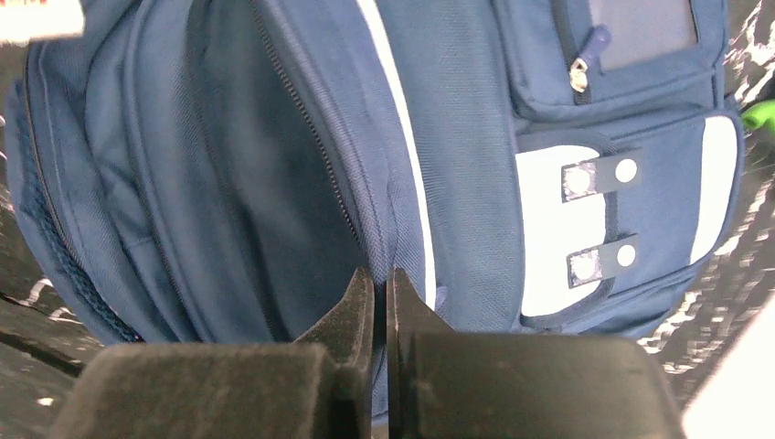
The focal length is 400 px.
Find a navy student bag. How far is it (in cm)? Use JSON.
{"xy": [262, 145], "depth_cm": 19.8}
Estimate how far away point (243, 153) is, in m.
0.20
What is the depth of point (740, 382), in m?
0.47
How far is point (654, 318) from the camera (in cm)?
32.0
